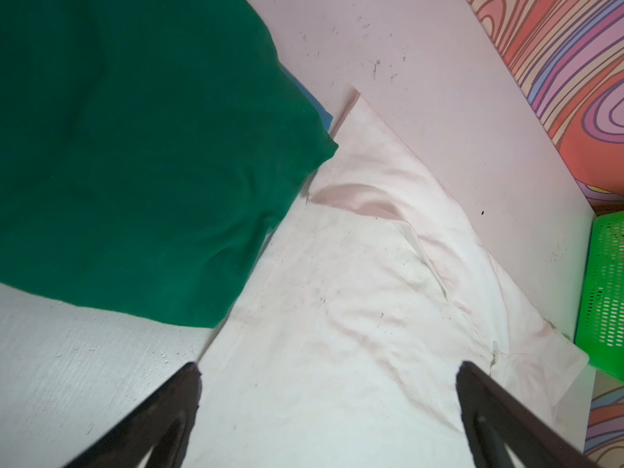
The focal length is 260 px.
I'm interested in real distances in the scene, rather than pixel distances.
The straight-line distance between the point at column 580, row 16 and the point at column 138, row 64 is 56.0 centimeters.
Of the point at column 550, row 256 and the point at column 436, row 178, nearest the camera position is the point at column 436, row 178.
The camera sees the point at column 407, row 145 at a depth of 30.9 centimeters.
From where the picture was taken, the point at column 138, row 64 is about 15.2 centimeters away.
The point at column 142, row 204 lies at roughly 15.9 centimeters from the camera.
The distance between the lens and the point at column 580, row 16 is 34.7 centimeters.
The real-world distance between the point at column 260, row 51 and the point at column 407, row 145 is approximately 20.4 centimeters.
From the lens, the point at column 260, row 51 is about 17.2 centimeters away.
